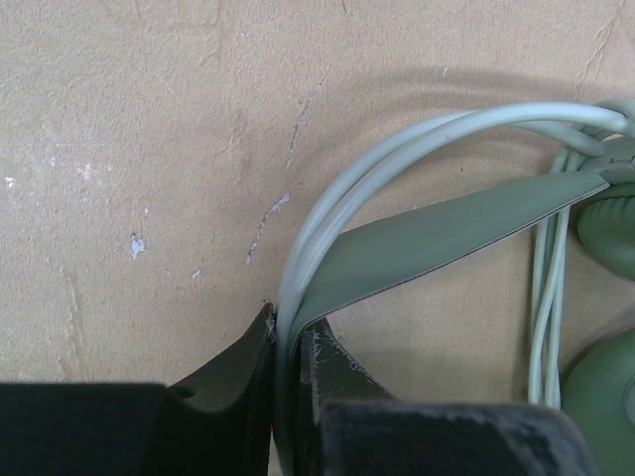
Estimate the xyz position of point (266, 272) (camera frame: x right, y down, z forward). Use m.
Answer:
(-0.020, 0.013, 0.165)

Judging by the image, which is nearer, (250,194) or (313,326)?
(313,326)

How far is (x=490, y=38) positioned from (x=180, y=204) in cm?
14.6

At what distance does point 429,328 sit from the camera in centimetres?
18.9

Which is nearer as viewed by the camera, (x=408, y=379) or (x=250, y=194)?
(x=250, y=194)

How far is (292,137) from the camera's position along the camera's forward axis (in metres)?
0.162

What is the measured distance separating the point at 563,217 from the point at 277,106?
0.136 metres

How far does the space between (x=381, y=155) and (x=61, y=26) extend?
0.381 ft

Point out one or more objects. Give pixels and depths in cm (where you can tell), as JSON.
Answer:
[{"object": "pale cable", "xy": [369, 160]}, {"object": "green headband", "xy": [448, 233], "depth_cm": 13.9}]

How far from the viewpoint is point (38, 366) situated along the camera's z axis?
5.76 inches

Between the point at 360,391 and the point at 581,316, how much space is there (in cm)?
18.2

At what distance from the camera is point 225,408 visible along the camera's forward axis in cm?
6.5

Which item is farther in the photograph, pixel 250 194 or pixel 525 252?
pixel 525 252

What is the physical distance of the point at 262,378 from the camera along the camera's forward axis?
9.6 centimetres

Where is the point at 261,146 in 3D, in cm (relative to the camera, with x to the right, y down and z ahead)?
(-2.1, -3.4, 15.9)

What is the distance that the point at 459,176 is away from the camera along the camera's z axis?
184 millimetres

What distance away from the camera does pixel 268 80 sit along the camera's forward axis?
15.7cm

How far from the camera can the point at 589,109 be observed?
0.142 meters
